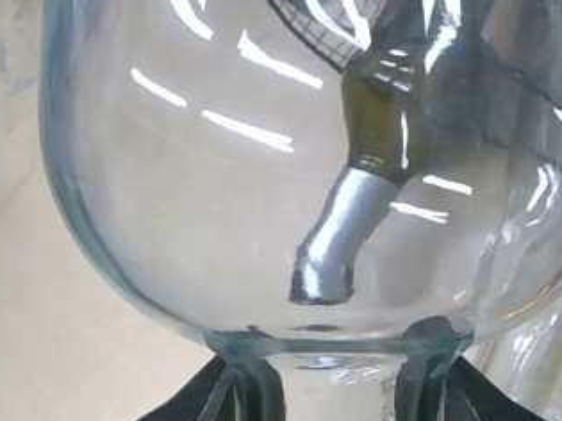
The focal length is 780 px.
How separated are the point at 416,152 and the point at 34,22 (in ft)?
1.786

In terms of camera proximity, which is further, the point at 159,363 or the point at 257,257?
the point at 159,363

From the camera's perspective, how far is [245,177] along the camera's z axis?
8.9 centimetres

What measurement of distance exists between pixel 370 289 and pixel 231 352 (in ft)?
0.075

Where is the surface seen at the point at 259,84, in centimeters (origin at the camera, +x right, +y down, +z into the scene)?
(-0.2, -1.4, 8.6)

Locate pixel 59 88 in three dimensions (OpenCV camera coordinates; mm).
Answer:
(-28, -16, 100)

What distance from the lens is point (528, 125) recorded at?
90 mm

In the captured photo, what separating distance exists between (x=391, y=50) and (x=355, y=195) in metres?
0.017

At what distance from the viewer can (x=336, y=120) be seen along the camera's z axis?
3.35 inches

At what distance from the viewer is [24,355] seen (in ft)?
1.597

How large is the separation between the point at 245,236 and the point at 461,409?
3.7 centimetres

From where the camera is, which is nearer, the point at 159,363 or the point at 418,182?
the point at 418,182

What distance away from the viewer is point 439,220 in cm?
9.0

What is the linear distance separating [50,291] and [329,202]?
16.99 inches

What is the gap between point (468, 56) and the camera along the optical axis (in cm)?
8.5

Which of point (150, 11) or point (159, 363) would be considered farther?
point (159, 363)

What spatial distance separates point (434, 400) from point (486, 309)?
1.9cm

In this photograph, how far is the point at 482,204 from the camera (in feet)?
0.297

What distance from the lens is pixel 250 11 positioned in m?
0.085

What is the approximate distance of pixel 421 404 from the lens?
110 mm

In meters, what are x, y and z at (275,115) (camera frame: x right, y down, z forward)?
(0.000, -0.011, 0.086)
